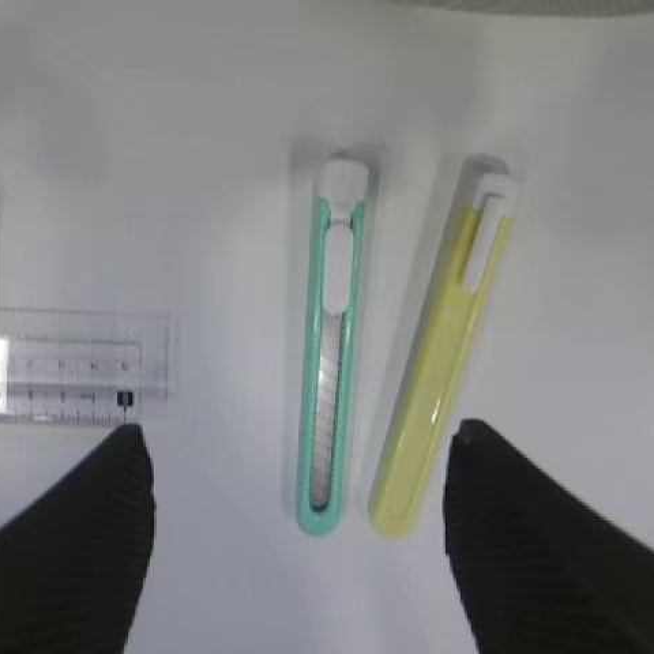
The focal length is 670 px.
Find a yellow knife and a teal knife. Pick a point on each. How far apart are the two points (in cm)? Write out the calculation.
Yellow knife: pixel (442, 348), depth ≈ 22.0 cm
Teal knife: pixel (329, 348), depth ≈ 22.5 cm
Difference in the image plane ≈ 3.7 cm
Depth difference = 22.5 - 22.0 = 0.5 cm
Distance = √(difference in the image plane² + depth difference²) = √(3.7² + 0.5²) = 3.7 cm
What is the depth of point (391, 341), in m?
0.227
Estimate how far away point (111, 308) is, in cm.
22.3
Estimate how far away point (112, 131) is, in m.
0.211
